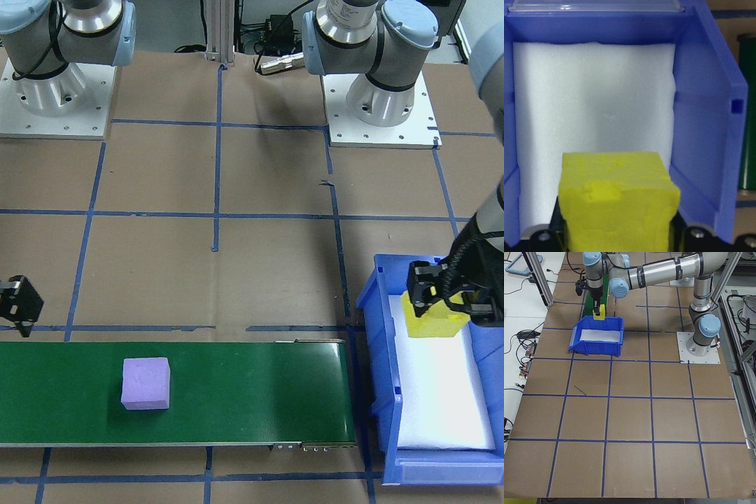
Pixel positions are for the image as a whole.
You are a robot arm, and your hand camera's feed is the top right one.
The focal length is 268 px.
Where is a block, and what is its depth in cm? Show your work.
Pixel: (619, 196)
Edge pixels: (559, 201), (679, 201)
Span in the image = 679 - 559 = 120 px
Real span: about 5.8 cm
Distance = focal length * real span / span in the image = 268 * 5.8 / 120 = 13.0 cm
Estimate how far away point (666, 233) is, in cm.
13.2
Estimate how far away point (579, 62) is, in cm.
29.7
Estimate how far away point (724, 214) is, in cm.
20.5
